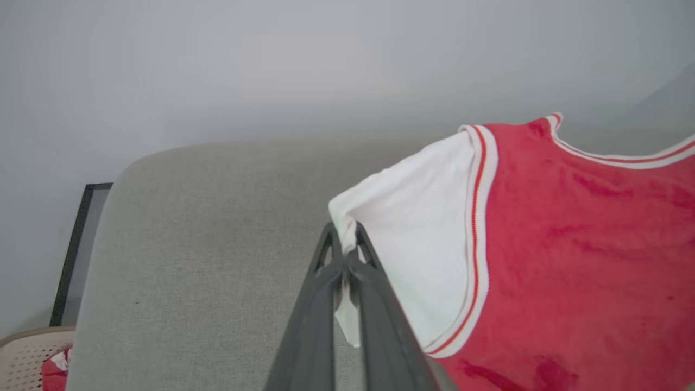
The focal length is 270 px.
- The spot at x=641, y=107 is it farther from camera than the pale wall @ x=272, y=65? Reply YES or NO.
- YES
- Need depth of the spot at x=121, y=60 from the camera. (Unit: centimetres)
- Maybe 39.4cm.
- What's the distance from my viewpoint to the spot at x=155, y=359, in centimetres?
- About 27.0cm.
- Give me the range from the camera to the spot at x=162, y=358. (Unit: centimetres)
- Estimated at 27.1cm.
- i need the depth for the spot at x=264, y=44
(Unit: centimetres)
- Approximately 37.3cm.
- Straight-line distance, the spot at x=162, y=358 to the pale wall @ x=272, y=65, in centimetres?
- Straight line: 39.7cm.
